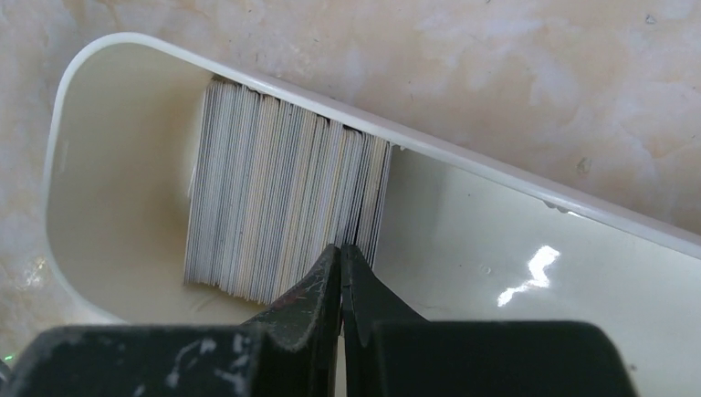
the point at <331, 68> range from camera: 7.5 inches
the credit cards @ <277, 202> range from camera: 6.1 inches
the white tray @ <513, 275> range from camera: 7.4 inches
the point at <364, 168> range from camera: 5.7 inches
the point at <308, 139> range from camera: 5.8 inches
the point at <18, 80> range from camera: 9.3 inches
